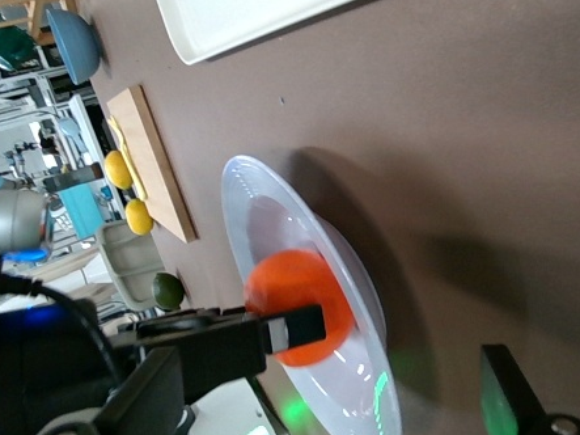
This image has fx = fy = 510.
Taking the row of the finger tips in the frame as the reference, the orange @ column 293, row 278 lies above it.
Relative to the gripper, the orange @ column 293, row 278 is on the left.
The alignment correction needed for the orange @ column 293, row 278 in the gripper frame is 31 millimetres to the left and 23 millimetres down.
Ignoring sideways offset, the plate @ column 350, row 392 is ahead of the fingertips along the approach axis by 169 millimetres.
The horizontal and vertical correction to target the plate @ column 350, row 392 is 2 millimetres to the right and 114 millimetres down.
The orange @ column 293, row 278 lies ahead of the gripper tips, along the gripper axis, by 140 millimetres.
